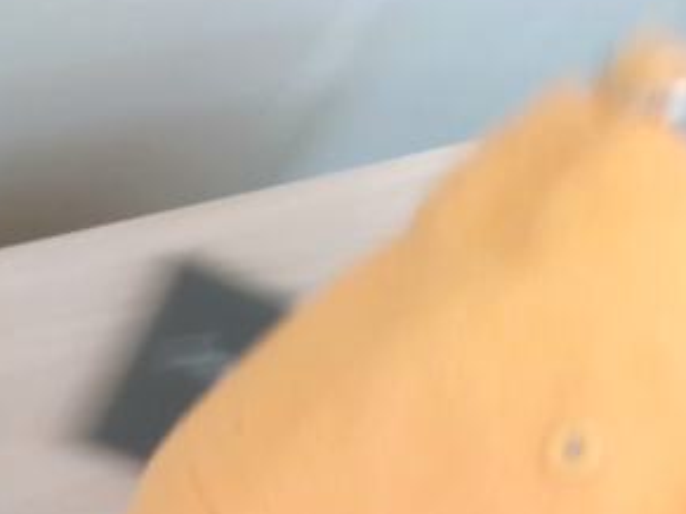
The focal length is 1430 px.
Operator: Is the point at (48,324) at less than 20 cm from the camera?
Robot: no
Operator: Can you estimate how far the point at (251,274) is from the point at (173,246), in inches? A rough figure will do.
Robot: 1 in
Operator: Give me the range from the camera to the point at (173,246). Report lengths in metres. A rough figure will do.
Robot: 0.43 m
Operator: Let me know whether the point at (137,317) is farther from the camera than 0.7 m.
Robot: no
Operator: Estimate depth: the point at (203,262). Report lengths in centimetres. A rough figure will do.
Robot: 43 cm
